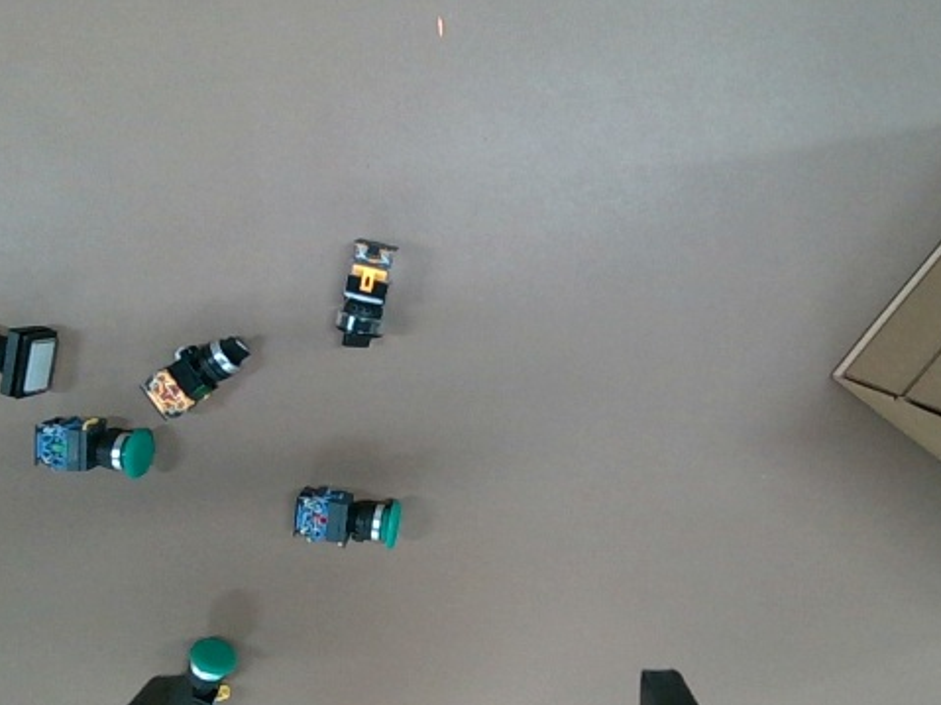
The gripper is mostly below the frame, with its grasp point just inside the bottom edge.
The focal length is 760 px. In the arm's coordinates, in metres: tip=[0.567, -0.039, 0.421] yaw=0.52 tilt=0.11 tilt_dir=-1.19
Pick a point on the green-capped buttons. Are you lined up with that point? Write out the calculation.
Green-capped buttons: at (348, 519)
Where the gripper would land: (457, 362)
Offset right in the picture ≈ -0.083 m
Offset up in the picture ≈ -0.117 m
Picture right, in the arm's axes = (cos(yaw), sin(yaw)) = (cos(0.52), sin(0.52)) = (0.868, 0.497)
Picture up, in the arm's axes = (-sin(yaw), cos(yaw)) = (-0.497, 0.868)
Move = offset right * picture right + offset up * picture up = -0.083 * (0.868, 0.497) + (-0.117) * (-0.497, 0.868) = (-0.014, -0.143) m
New position = tip + move = (0.567, -0.039) + (-0.014, -0.143) = (0.553, -0.182) m
Length of the move = sqrt((-0.014)^2 + (-0.143)^2) = 0.144 m
Lined up (within 0.02 m)? 0.144 >= 0.02, so no
